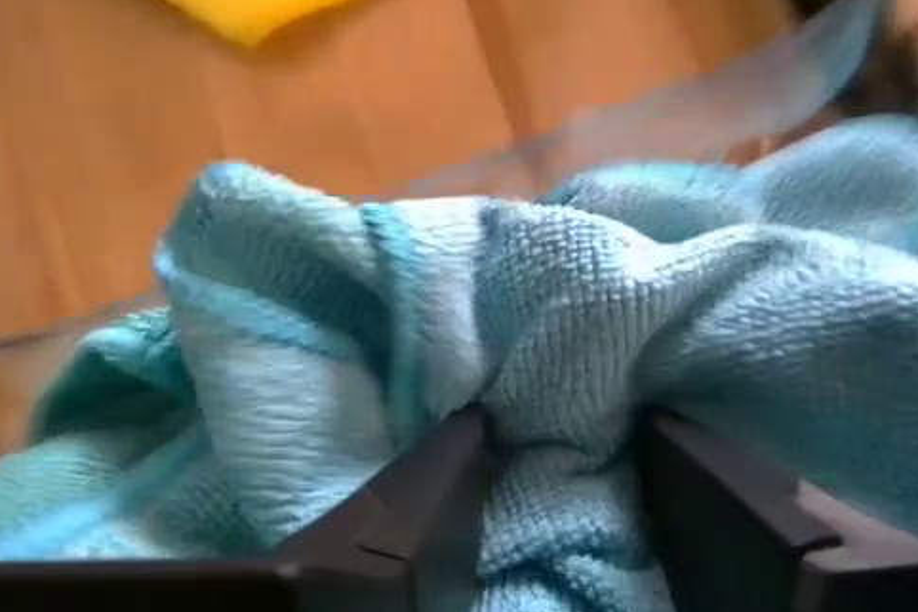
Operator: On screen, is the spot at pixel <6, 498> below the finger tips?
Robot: yes
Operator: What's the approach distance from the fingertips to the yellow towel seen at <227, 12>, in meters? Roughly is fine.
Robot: 0.11 m
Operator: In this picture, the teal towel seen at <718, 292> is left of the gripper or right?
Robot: right
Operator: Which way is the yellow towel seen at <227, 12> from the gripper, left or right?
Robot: left
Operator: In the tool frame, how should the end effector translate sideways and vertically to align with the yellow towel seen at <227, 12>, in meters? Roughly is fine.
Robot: left 0.10 m / up 0.08 m
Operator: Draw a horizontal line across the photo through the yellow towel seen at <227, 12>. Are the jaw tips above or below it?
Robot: below
